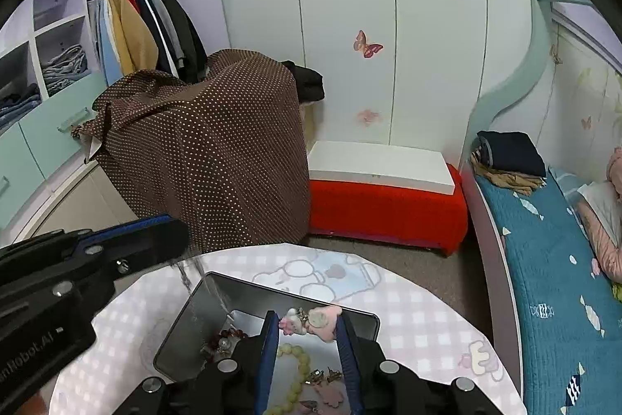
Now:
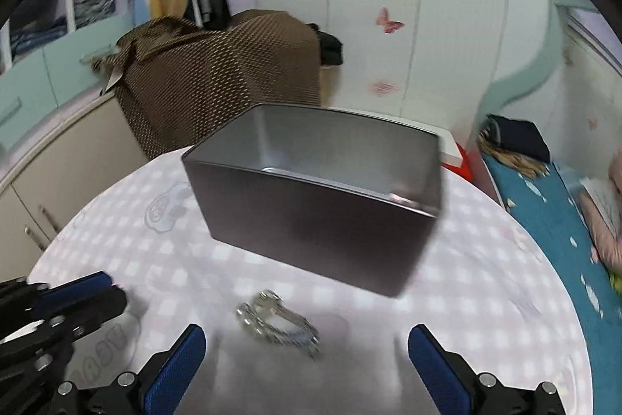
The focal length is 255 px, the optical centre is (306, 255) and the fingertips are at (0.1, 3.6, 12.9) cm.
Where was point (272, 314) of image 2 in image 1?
out of view
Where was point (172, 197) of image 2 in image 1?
[157, 336]
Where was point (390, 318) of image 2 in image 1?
out of view
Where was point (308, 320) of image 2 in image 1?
out of view
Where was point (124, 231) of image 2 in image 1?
[126, 367]
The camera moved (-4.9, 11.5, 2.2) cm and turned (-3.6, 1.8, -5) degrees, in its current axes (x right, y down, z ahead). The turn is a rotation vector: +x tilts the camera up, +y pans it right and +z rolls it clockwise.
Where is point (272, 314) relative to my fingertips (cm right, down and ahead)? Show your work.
Same point in image 1: out of view, so can't triangulate
Estimated depth ~ 14.1 cm
Right of the camera = (x - centre x) * depth / focal length = (272 - 306) * 14.1 / 255 = -1.9 cm
Down from the camera = (y - centre y) * depth / focal length = (314 - 255) * 14.1 / 255 = 3.3 cm
From the fingertips = (right, down, depth) - fingertips = (-1.9, 3.3, 14.1) - (0.1, 3.6, 12.9) = (-2.0, -0.3, 1.2) cm
Between the fingers? maybe
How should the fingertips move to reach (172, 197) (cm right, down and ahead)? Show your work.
Same point in image 1: (157, 336)
Lens distortion: too large to triangulate
Estimated depth ~ 21.2 cm
Right of the camera ~ -12.5 cm
Down from the camera ~ -5.5 cm
From the fingertips = (right, down, depth) - fingertips = (-12.5, -5.5, 21.2) - (0.1, 3.6, 12.9) = (-12.6, -9.1, 8.3) cm
Between the fingers? no
